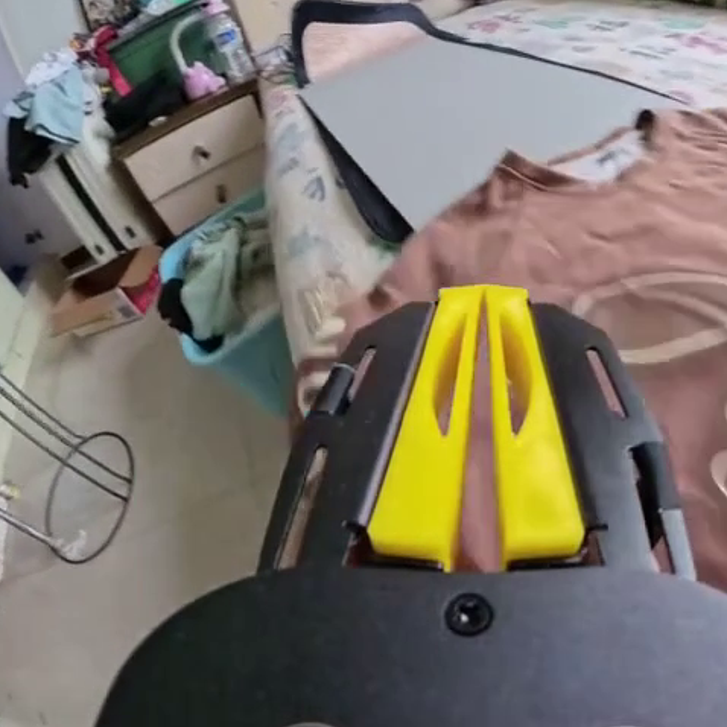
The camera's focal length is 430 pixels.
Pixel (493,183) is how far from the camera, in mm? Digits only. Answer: 401
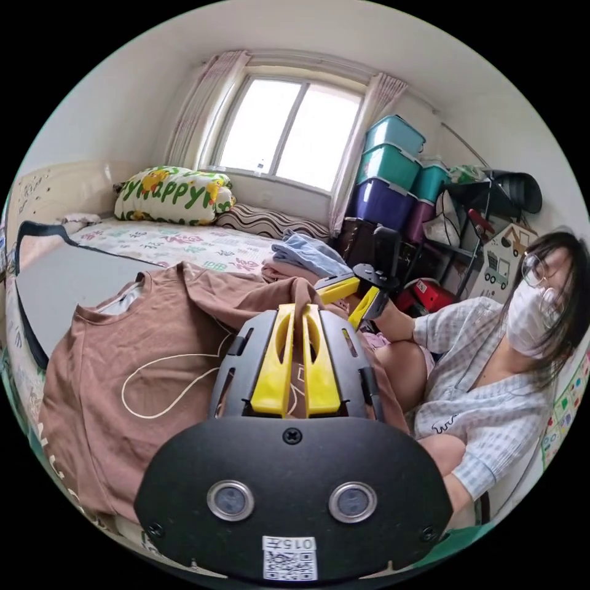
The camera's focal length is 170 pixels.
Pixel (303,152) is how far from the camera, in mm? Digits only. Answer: 1569
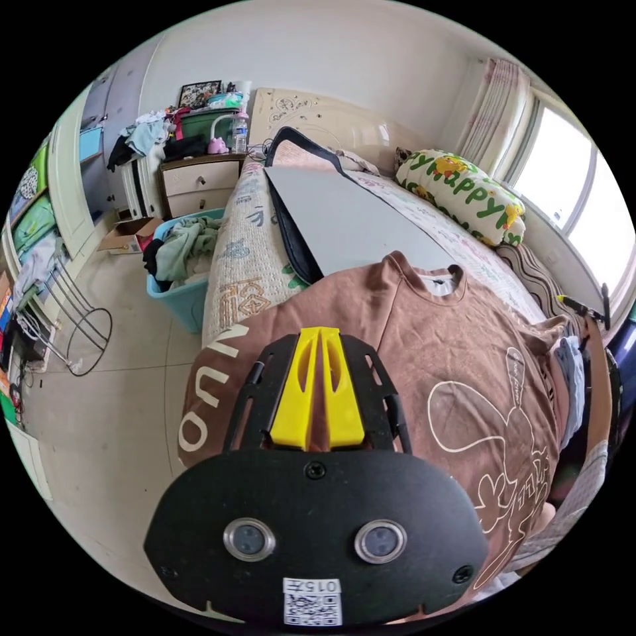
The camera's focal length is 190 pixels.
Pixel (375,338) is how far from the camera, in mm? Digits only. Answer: 207
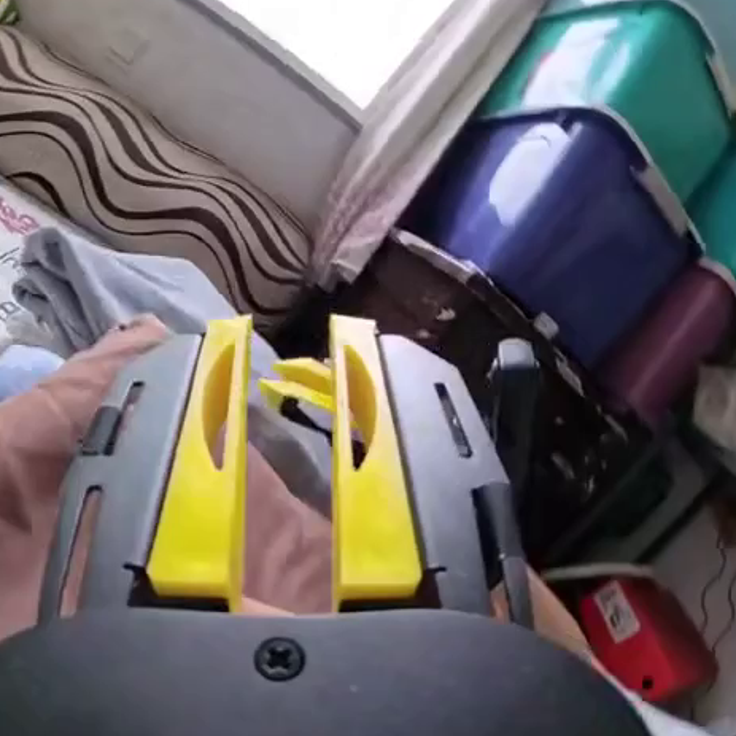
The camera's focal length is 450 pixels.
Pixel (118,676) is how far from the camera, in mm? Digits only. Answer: 43
